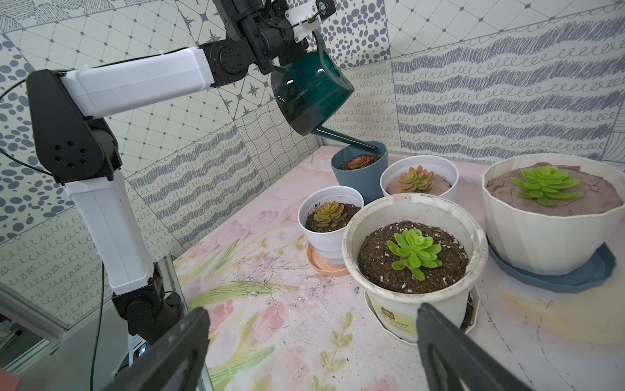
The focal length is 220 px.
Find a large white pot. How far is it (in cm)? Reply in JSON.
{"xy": [420, 208], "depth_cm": 33.5}
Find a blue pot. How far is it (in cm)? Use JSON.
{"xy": [363, 178], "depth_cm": 49.1}
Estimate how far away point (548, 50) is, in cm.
39.8
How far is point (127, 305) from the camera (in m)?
0.390
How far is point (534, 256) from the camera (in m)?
0.298
